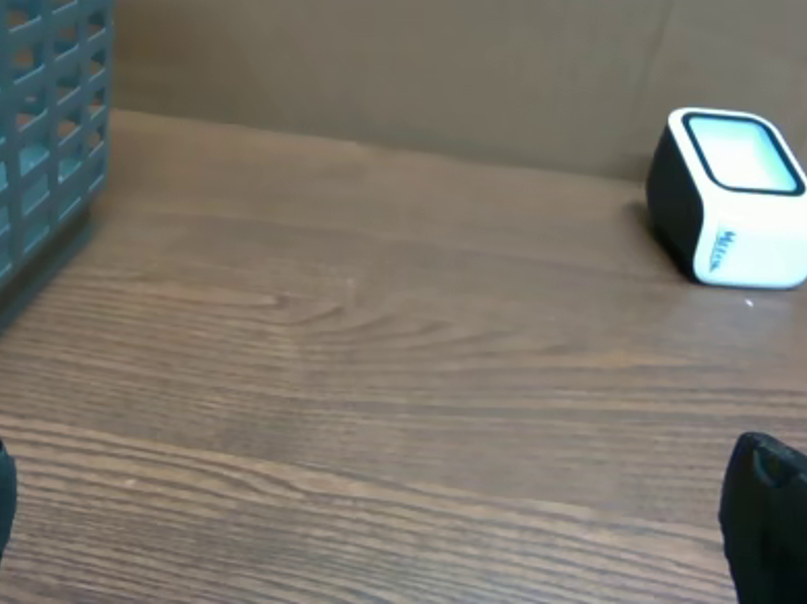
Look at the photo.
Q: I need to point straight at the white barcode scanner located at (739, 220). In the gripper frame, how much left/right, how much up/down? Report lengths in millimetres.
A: Right: 253 millimetres, then down: 115 millimetres.
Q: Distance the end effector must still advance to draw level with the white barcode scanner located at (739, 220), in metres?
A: Approximately 0.332 metres.
